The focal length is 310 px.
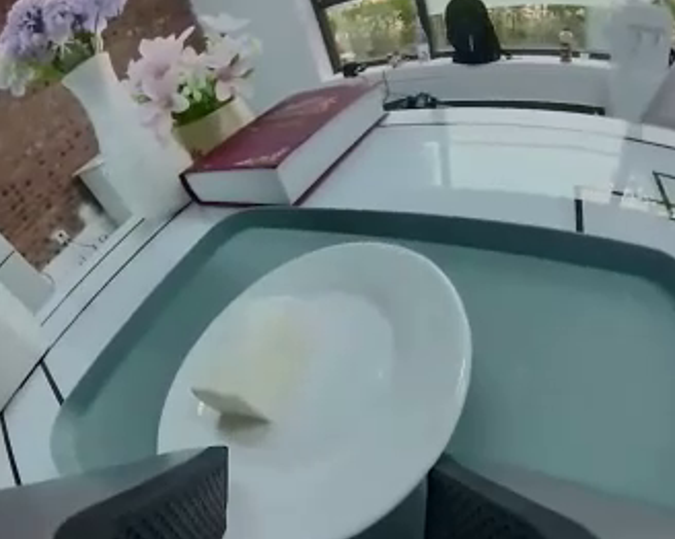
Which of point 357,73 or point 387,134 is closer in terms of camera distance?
point 387,134

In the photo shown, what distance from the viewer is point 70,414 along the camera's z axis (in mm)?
161

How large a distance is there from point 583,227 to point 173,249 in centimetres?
35.2

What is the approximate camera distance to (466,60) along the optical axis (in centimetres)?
203.3

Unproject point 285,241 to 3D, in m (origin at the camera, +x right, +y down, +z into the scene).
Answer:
(-0.041, -0.022, 0.243)

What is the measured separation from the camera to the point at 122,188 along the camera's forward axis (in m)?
0.332

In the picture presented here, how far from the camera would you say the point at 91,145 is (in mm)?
2164

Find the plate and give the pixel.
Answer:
(369,408)

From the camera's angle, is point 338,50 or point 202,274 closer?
point 202,274

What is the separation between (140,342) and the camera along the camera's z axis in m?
0.206

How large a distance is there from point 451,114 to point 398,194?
18.5 centimetres

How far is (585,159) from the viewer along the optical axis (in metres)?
0.226

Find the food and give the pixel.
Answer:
[254, 371]

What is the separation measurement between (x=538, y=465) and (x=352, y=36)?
3.282 metres

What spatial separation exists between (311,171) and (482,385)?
0.777 ft

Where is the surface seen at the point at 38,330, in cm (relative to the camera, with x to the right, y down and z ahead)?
(-35.8, 6.2, 27.9)

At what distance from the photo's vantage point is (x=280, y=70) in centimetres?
279.4

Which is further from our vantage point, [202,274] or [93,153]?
[93,153]

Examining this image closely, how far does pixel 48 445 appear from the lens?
0.537ft
